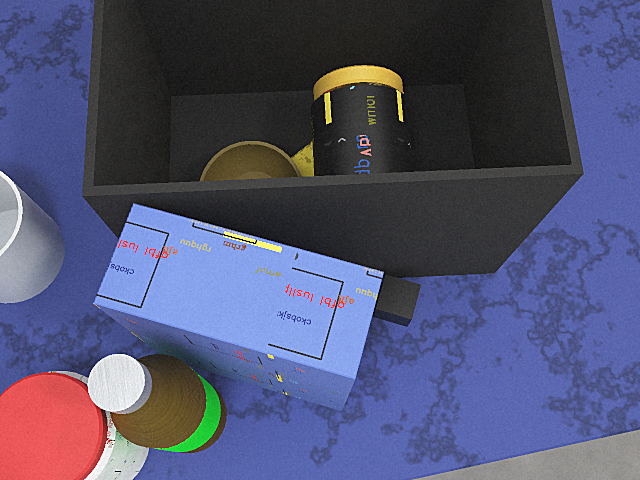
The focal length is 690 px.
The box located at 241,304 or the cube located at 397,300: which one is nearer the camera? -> The box.
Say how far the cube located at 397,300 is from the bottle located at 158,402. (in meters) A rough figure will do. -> Around 0.25 m.
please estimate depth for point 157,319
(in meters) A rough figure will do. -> Around 0.40 m.
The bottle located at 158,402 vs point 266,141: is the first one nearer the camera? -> Yes.
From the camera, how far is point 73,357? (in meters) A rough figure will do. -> Around 0.60 m.
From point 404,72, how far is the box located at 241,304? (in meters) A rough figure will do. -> Around 0.35 m.
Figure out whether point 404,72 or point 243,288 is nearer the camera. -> Point 243,288.
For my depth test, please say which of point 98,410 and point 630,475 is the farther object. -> Point 630,475.
